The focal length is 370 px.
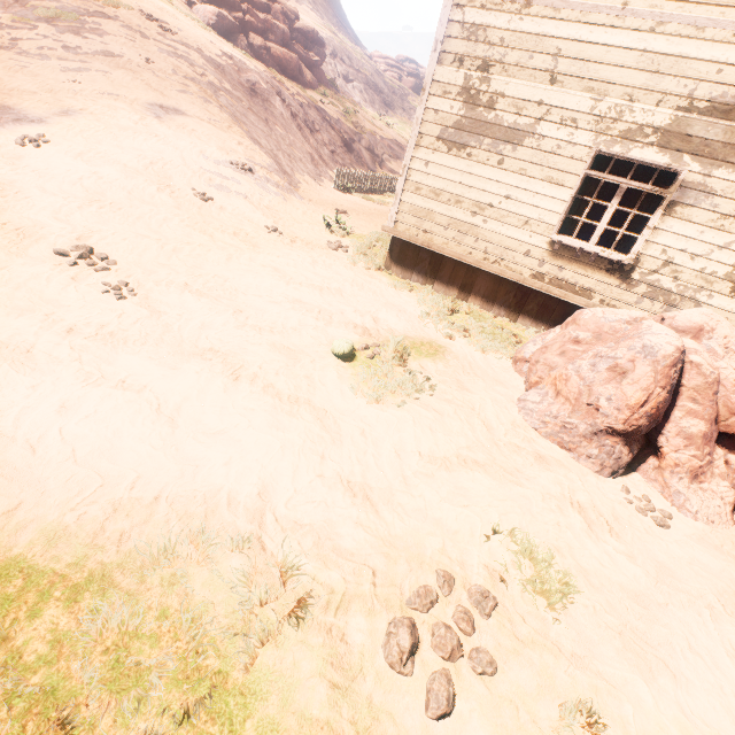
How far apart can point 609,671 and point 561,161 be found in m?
7.15

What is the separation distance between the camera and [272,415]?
153 inches

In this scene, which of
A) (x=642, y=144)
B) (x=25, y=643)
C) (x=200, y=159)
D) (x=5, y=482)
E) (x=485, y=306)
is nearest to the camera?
(x=25, y=643)

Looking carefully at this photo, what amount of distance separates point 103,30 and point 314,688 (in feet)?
67.5

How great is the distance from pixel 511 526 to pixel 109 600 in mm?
3110

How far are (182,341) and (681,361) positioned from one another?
19.3ft

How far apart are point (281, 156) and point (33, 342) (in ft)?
49.3

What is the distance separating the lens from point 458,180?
7355 millimetres

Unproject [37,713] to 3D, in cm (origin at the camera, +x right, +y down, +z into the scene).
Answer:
(-159, 167, 177)

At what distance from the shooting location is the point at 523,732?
7.04 feet

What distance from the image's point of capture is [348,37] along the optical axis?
59594 mm

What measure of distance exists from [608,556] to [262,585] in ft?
10.1

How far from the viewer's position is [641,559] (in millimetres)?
3436

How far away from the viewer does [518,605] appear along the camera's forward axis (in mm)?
2781

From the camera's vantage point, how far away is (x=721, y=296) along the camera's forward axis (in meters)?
6.08

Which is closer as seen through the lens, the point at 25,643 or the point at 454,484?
the point at 25,643

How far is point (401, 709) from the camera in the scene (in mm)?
2100

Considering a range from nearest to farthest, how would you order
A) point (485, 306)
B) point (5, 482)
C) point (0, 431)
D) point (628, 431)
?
1. point (5, 482)
2. point (0, 431)
3. point (628, 431)
4. point (485, 306)

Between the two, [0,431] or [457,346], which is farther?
[457,346]

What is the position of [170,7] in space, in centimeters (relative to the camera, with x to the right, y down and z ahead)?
(-986, -1803, 1841)

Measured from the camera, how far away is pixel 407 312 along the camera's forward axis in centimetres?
718

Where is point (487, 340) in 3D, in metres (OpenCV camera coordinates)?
(2.15, -0.48, 6.59)

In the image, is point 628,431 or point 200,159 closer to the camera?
point 628,431
